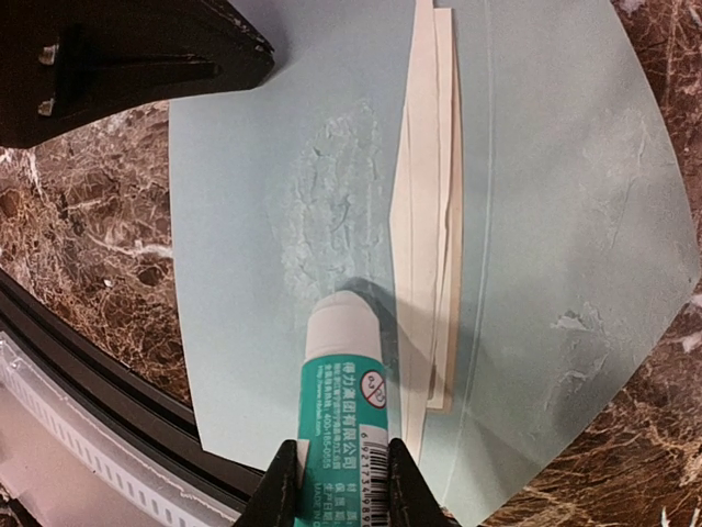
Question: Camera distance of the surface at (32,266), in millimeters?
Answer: 177 millimeters, roughly.

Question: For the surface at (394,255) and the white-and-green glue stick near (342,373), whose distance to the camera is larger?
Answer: Probably the surface at (394,255).

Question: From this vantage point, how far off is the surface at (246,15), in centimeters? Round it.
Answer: Depth: 10 centimeters.

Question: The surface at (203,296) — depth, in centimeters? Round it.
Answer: 13 centimeters from the camera.

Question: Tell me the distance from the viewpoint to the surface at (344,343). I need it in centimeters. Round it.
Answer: 9 centimeters or so.

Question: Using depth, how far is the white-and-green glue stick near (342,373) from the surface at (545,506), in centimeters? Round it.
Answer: It comes to 11 centimeters.

